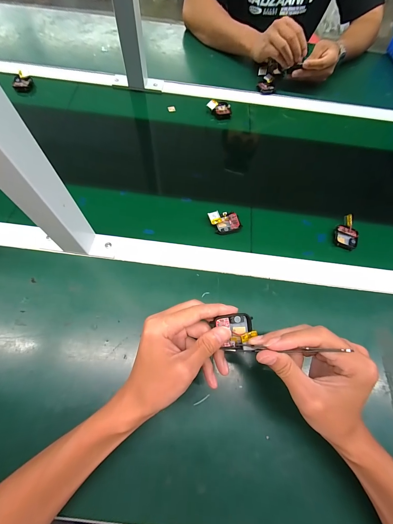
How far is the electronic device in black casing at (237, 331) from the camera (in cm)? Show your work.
Endpoints: (210, 322), (264, 348)
True span: about 6.8 cm
Apparent span = sqrt((264 - 210)^2 + (348 - 322)^2) = 60 px
Focal length: about 230 px
Distance = focal length * true span / apparent span = 230 * 6.8 / 60 = 26.1 cm
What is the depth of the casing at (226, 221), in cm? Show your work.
Endpoints: (209, 222), (240, 222)
True span: about 5.3 cm
Apparent span = 240 - 209 = 31 px
Distance = focal length * true span / apparent span = 230 * 5.3 / 31 = 39.3 cm
